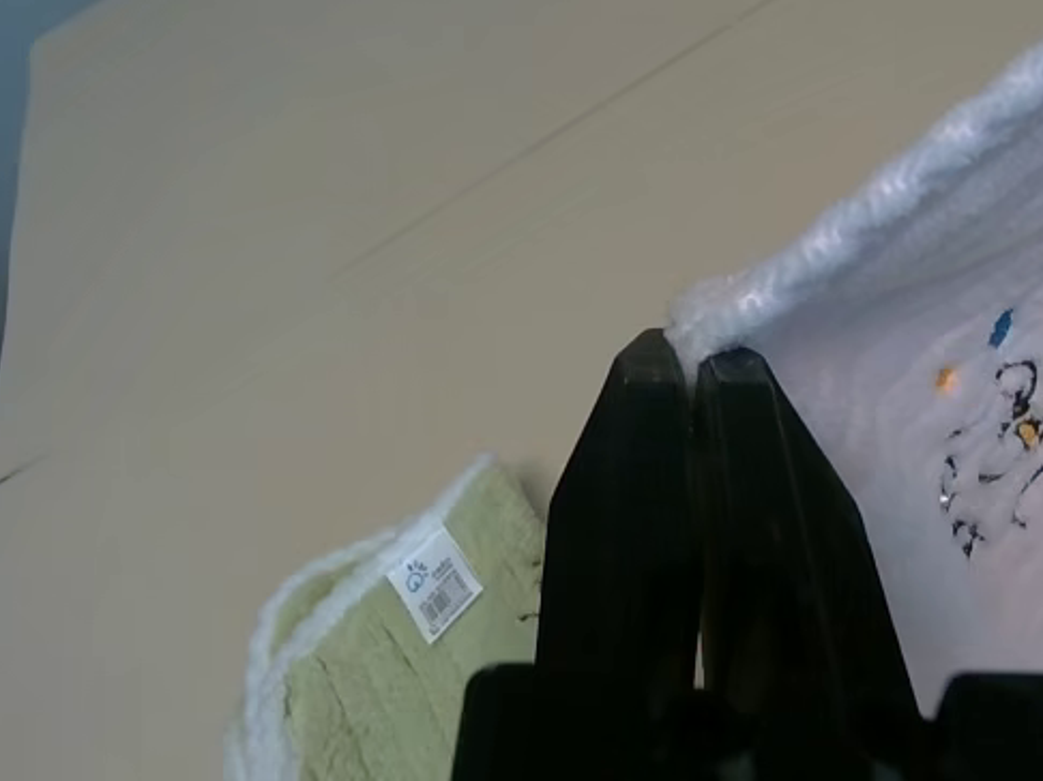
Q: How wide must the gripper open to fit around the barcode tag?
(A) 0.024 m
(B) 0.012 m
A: (A) 0.024 m
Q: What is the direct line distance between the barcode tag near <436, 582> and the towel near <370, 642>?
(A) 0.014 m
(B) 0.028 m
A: (B) 0.028 m
